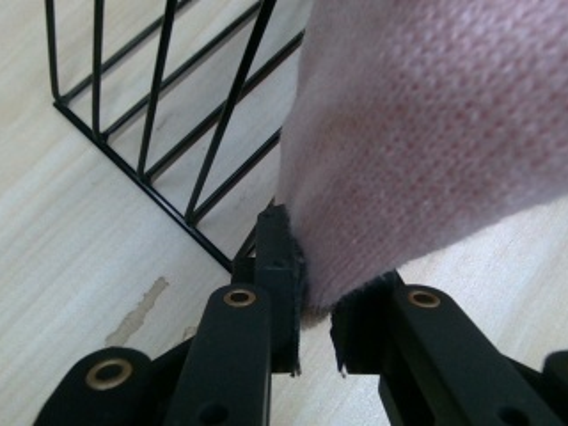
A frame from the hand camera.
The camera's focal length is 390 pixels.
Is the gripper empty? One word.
No
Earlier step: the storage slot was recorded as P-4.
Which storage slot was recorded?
The recorded storage slot was P-4.
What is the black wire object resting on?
A light wood-grain surface
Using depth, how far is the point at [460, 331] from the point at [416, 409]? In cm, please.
1.5
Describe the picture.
A black gripper holds a pink knitted fabric item beside a black wire basket or rack on a light wood-grain surface.
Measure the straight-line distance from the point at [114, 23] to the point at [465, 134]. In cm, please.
22.9
